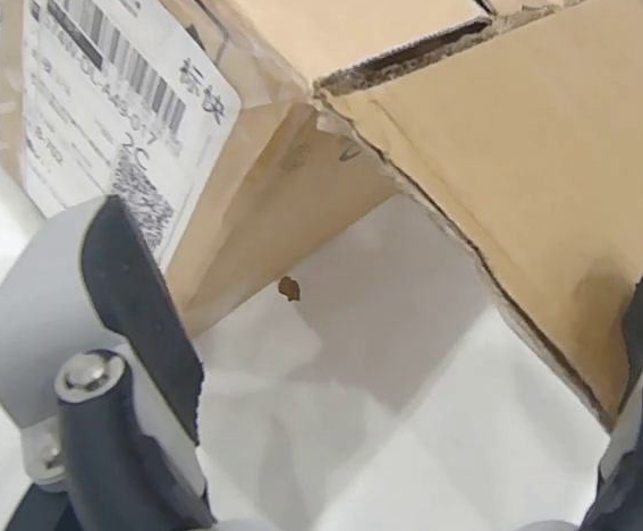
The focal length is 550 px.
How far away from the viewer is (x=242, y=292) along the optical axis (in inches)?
10.02

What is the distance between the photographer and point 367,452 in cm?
26.2

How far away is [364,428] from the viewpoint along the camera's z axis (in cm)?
26.6

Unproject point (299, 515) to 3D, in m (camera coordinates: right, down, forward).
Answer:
(-0.008, 0.104, 0.238)

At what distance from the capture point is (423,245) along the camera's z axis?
335 millimetres

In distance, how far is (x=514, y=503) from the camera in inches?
10.96

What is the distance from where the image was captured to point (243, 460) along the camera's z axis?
9.47 inches

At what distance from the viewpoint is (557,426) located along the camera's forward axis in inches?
12.23

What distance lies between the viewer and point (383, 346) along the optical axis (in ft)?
0.95

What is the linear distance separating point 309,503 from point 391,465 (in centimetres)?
4.4

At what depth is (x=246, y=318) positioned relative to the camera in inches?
10.59

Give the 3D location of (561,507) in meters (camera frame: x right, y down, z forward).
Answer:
(0.129, 0.132, 0.288)

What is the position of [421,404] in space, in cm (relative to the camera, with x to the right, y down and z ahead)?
(5.2, 7.2, 28.3)
